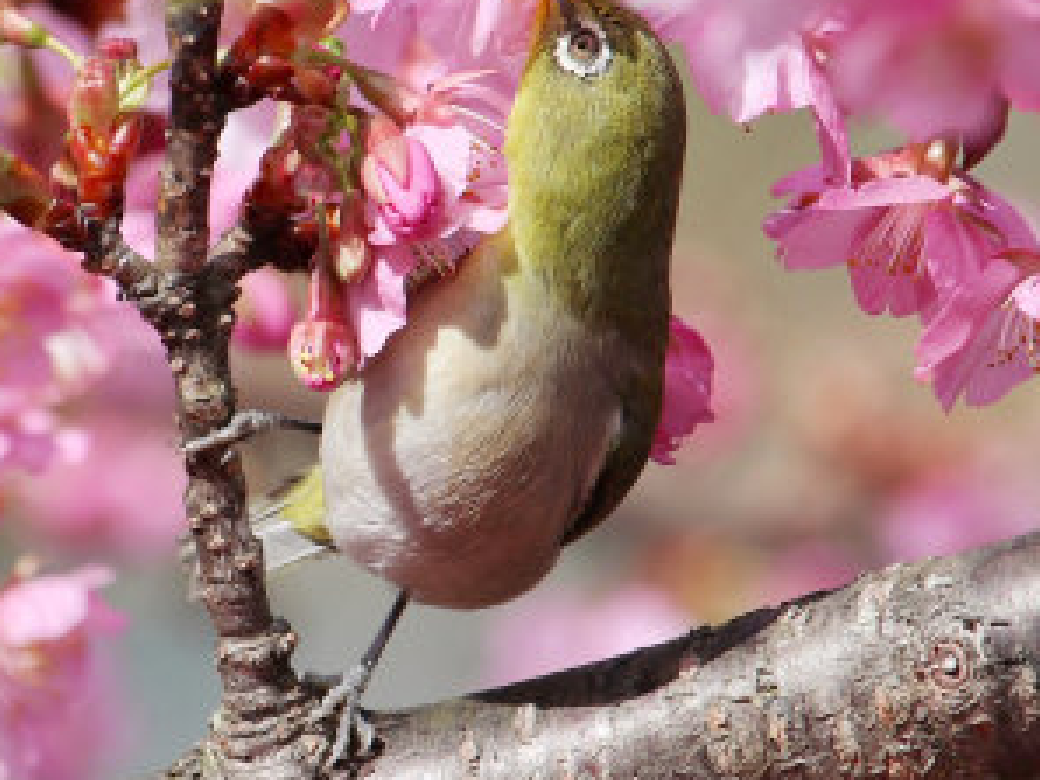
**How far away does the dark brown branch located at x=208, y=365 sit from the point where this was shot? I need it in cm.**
I'd estimate 42.8 centimeters.

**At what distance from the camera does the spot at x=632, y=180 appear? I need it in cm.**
Somewhere near 47.4 centimeters.

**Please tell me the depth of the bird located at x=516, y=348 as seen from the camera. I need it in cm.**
Around 47.0 centimeters.

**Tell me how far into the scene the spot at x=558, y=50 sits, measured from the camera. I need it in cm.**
47.0 centimeters from the camera.

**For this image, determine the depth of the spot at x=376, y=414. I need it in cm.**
The camera is 47.6 centimeters from the spot at x=376, y=414.

